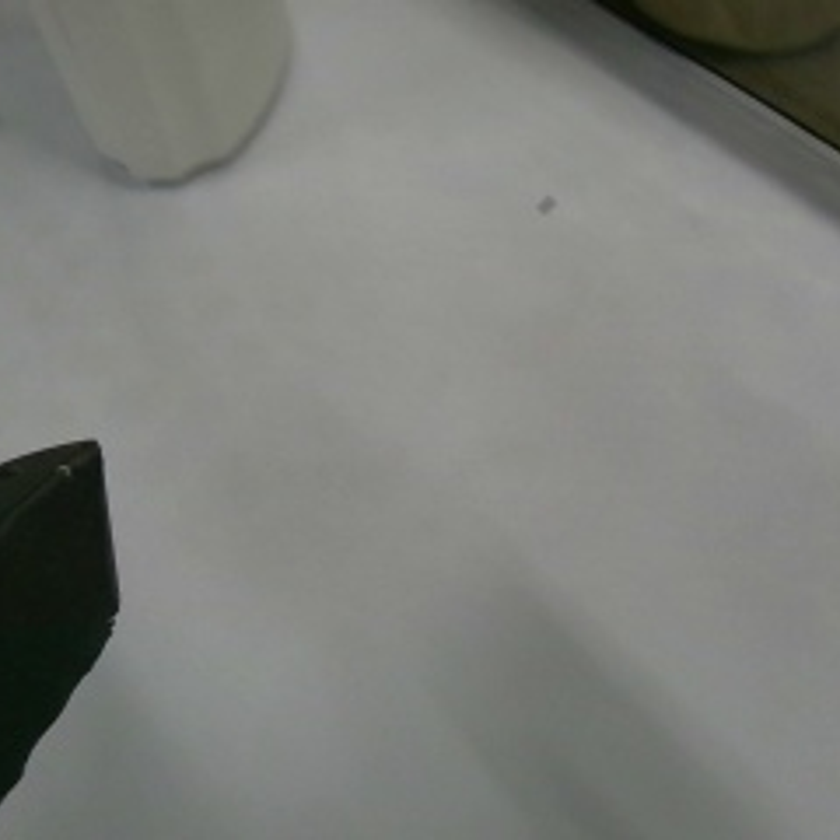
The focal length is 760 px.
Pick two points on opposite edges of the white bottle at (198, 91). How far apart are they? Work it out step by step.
Physical size: about 5.8 cm
Edges: (71, 91), (274, 91)
Size in the image = 274 - 71 = 203 px
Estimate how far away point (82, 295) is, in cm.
20.1
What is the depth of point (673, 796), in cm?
13.6
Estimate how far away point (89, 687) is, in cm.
15.1
